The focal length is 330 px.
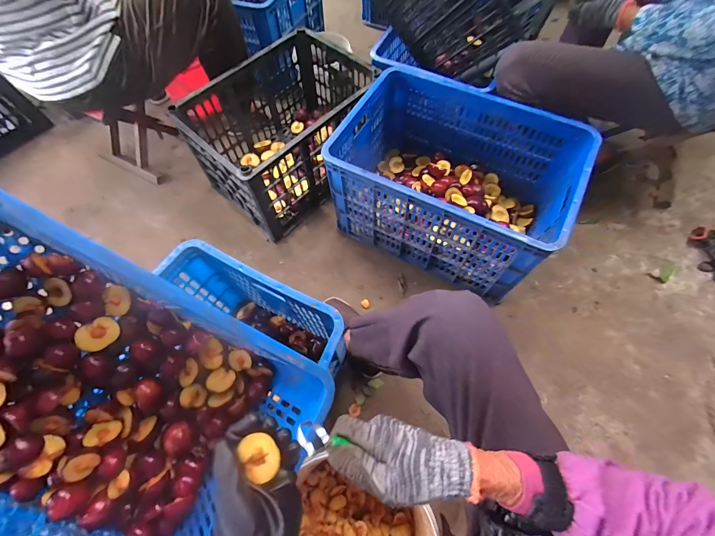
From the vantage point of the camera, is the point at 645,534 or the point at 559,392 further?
the point at 559,392

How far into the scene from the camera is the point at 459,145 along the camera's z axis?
98.5 cm

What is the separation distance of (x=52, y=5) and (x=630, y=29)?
128.0 centimetres

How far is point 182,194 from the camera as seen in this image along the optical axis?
108.3 cm

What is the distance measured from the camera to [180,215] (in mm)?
1067

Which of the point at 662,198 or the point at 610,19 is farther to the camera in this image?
the point at 662,198

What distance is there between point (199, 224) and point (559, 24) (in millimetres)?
1645

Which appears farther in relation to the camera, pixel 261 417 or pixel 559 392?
pixel 559 392

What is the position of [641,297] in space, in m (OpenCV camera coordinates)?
(0.764, 0.079, 0.886)

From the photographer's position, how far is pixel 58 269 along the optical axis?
51.7cm

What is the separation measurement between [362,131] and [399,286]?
0.44 m

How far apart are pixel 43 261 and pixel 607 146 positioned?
4.409ft

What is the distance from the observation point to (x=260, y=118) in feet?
3.58

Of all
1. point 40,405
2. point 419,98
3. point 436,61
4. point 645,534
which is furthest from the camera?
point 436,61

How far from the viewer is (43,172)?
110.6 centimetres

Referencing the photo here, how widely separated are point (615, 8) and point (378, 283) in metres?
0.91

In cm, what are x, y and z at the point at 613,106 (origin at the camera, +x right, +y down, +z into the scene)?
(68.5, -43.0, 87.9)

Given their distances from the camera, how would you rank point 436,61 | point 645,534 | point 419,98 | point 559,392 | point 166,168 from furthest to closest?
point 166,168, point 436,61, point 419,98, point 559,392, point 645,534

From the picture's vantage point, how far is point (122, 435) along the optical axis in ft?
1.76

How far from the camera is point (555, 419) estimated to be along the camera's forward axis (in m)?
0.77

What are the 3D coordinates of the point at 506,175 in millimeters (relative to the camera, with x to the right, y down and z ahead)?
(445, -278, 984)

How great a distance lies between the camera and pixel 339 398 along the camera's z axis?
797 millimetres

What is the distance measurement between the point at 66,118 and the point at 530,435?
1.77 m
